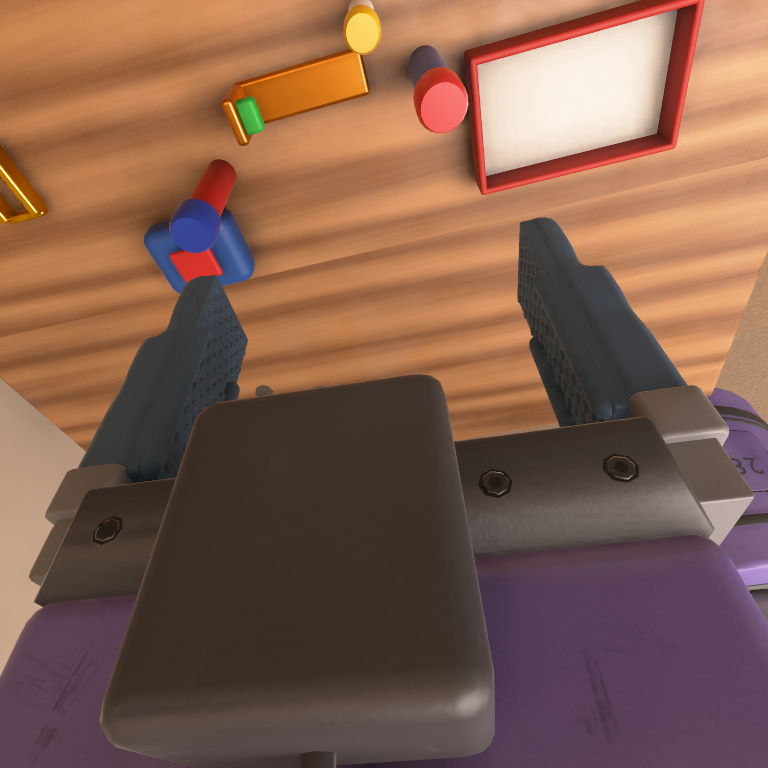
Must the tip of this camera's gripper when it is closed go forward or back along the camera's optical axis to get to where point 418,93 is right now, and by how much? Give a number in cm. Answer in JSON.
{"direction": "forward", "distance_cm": 9.5}

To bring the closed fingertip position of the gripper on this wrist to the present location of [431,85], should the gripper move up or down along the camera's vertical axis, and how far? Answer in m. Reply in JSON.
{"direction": "up", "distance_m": 0.121}

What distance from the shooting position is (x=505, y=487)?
0.068 m

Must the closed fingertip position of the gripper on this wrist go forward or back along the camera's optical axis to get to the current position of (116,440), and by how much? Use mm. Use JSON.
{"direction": "back", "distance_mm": 53}

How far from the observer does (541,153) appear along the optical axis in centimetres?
35.8

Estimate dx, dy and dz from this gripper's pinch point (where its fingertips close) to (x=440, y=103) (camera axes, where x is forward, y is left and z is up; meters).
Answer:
(0.093, -0.034, 0.115)

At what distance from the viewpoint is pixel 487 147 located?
0.353m

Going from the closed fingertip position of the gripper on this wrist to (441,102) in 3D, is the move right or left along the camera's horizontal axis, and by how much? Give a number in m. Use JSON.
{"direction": "right", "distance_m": 0.034}

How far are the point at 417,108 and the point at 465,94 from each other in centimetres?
2.6

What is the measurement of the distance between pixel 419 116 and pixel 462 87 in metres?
0.025

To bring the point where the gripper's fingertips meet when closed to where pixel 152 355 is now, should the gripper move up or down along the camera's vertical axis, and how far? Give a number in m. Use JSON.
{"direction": "down", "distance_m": 0.025}

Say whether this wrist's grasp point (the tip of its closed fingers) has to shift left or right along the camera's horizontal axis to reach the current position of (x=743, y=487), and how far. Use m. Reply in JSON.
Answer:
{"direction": "right", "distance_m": 0.060}

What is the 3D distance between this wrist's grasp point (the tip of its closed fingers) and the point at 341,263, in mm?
279

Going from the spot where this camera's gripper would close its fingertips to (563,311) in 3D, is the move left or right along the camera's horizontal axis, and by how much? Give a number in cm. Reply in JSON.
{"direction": "right", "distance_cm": 4.6}

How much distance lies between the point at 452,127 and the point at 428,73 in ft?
0.099

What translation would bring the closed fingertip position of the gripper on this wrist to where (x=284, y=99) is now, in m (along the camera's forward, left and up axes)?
(0.167, 0.064, 0.162)

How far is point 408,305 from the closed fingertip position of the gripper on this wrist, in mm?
307

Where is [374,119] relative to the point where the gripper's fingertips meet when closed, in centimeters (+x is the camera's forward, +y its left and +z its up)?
(18.5, 0.3, 15.8)

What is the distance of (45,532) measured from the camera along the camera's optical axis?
672mm

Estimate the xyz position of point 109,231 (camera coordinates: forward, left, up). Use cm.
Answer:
(39.1, 22.8, 12.7)
